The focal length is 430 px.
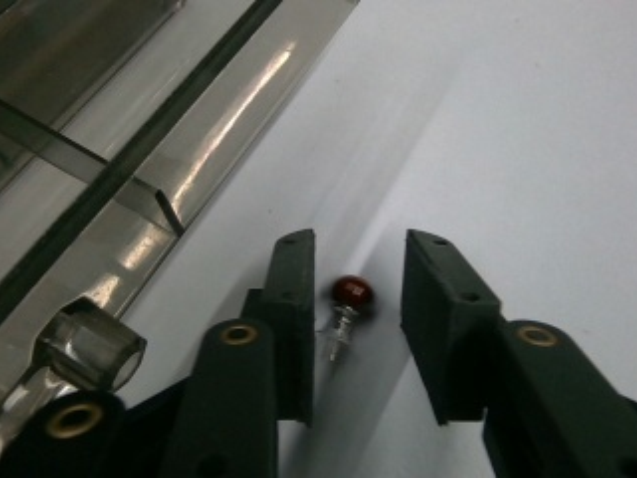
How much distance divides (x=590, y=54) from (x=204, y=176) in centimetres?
14.0

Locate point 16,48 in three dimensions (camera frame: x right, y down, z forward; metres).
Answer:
(-0.073, -0.046, 0.105)

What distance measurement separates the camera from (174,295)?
113 mm

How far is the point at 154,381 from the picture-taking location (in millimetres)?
104

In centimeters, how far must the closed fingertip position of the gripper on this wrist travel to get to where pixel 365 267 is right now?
0.5

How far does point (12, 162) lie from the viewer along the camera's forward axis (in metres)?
0.119

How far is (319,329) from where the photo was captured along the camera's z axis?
0.362 ft

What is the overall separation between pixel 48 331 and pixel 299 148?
90 millimetres

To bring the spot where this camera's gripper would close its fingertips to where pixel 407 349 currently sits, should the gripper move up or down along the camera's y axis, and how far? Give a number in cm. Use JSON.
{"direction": "down", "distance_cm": 2.1}

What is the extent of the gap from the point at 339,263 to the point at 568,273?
0.210 feet

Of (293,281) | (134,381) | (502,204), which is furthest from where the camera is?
(502,204)

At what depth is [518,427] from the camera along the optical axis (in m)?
0.061

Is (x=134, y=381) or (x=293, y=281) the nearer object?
(x=293, y=281)

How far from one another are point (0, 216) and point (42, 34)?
5.0 cm

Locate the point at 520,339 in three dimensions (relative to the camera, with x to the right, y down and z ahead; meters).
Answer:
(0.031, 0.015, 0.065)

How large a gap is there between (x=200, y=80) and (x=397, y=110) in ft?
0.294

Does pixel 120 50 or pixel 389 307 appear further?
pixel 120 50

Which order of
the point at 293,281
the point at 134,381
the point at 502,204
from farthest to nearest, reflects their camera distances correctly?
the point at 502,204, the point at 134,381, the point at 293,281

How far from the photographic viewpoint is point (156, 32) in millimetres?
145

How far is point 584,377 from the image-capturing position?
5.7cm

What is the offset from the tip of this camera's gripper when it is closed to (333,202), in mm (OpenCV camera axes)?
(-6, -18, 11)

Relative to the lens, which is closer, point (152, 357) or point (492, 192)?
point (152, 357)

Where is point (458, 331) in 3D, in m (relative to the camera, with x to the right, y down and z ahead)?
(0.023, 0.015, 0.070)

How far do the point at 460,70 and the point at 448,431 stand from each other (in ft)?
0.370

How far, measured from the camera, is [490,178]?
0.130 m

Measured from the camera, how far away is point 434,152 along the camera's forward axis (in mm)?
132

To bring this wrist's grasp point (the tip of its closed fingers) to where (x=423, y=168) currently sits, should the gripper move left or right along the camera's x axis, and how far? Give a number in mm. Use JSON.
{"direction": "right", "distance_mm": 21}
